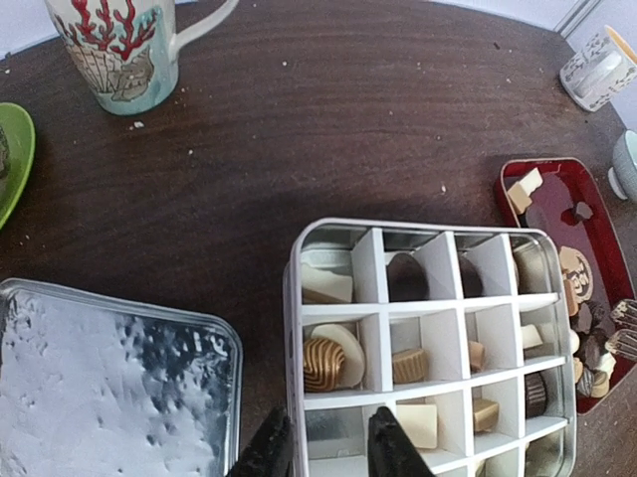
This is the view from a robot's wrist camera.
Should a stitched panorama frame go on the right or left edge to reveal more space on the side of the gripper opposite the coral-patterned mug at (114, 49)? Right
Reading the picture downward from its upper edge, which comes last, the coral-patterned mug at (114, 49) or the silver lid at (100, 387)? The silver lid
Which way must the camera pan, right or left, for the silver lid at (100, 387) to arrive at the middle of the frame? Left
